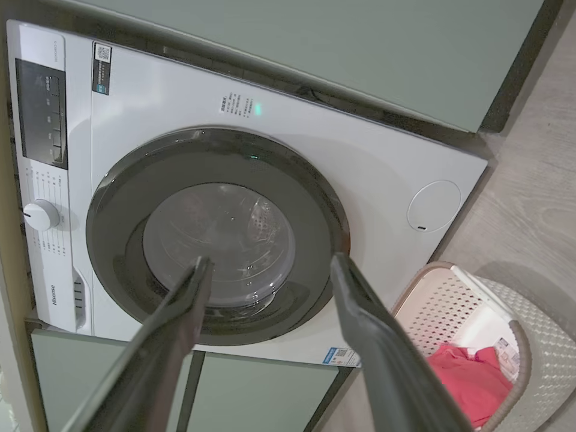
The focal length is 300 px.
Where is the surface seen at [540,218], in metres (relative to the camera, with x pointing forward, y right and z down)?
(0.499, 0.418, 0.004)

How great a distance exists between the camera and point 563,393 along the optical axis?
35.5 cm

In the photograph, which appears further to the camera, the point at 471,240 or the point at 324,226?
the point at 471,240

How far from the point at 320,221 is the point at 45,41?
51.0cm

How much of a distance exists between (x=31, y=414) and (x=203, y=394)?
1.569ft

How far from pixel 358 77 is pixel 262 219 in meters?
0.301

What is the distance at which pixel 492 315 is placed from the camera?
528 mm

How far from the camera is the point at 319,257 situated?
1.892ft

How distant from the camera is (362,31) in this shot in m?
0.449

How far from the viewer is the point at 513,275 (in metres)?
0.521

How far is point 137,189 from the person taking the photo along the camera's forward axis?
1.522ft

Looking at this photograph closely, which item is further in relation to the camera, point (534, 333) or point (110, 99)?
point (110, 99)

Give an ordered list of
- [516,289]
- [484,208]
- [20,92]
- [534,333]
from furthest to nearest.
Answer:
[484,208]
[516,289]
[20,92]
[534,333]

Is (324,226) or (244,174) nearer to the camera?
(244,174)

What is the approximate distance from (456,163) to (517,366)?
352mm

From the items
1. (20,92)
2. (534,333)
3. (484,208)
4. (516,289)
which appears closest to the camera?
(534,333)

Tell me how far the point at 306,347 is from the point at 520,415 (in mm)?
468

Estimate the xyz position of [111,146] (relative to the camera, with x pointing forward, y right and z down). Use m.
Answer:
(0.457, -0.287, -0.114)

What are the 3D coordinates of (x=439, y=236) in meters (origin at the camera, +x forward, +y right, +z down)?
(0.650, 0.325, 0.044)

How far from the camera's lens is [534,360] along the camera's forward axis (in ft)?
1.063

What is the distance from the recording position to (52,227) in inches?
19.61

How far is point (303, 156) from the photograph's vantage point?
515 millimetres

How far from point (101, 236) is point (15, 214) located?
8.19 inches
